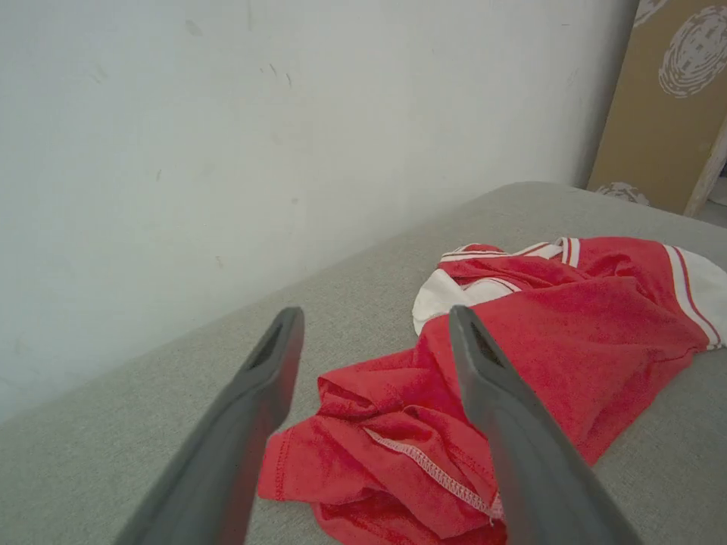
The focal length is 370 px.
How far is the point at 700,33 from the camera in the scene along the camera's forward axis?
0.669 m

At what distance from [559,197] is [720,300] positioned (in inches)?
12.00

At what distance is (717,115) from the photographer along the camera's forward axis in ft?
2.342

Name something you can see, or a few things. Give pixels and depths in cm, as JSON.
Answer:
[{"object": "brown cardboard panel", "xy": [672, 98], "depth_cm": 76.5}]

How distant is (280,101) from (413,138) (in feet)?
0.786

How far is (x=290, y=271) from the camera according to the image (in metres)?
0.581

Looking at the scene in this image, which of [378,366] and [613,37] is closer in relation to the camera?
[378,366]

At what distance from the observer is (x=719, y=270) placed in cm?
32.0

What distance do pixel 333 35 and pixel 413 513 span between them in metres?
0.501

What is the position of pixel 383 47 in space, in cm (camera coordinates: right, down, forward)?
(2.7, -31.1, 50.6)

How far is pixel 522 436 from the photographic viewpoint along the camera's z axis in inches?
2.54

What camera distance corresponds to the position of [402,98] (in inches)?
22.16

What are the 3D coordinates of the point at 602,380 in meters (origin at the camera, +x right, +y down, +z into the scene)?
(0.153, 0.070, 0.231)

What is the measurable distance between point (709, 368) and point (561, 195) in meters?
0.367

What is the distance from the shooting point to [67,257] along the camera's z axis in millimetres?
401

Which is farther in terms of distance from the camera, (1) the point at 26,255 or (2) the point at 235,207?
(2) the point at 235,207

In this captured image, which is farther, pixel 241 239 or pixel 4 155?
pixel 241 239

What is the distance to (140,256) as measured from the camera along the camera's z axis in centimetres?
44.4
